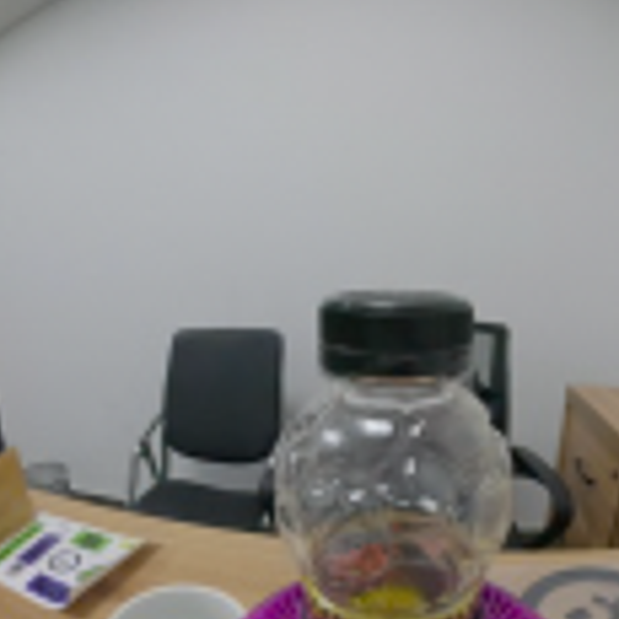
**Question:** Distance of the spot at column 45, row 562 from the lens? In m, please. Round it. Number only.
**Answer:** 0.4

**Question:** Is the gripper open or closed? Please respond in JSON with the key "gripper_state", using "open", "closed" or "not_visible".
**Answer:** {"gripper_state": "not_visible"}

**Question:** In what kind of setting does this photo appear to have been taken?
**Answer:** The photo appears to have been taken indoors, in an office-like room.

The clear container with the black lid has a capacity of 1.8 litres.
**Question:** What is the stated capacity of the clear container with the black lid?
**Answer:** 1.8 litres

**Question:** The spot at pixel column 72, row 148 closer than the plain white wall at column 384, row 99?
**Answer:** no

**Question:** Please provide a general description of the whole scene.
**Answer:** A clear, rounded container with a black lid stands in the foreground, with something purple around its base. Part of a white, round-rimmed object and a card or packet with green and purple markings are also visible on a light wooden surface. Black chairs, a wooden cabinet and a plain pale wall appear in the background.

